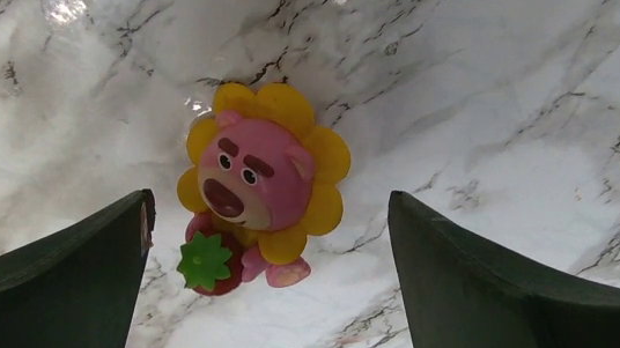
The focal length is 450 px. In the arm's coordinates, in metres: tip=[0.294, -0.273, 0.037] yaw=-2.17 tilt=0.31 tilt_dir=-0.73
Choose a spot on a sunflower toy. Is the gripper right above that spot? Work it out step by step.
Sunflower toy: at (258, 190)
Spot straight below the gripper: (269, 200)
Offset right in the image ≈ -0.003 m
Offset up in the image ≈ 0.016 m
Image right, in the arm's axes = (cos(yaw), sin(yaw)) = (cos(-2.17), sin(-2.17)) = (-0.564, -0.826)
Image up, in the arm's axes = (-sin(yaw), cos(yaw)) = (0.826, -0.564)
Move = offset right * image right + offset up * image up = -0.003 * (-0.564, -0.826) + 0.016 * (0.826, -0.564) = (0.015, -0.007) m
Target = tip + move = (0.294, -0.273) + (0.015, -0.007) = (0.309, -0.280) m
Distance to move = sqrt(0.015^2 + (-0.007)^2) = 0.017 m
Lined up (within 0.02 m)? 0.017 < 0.02, so yes
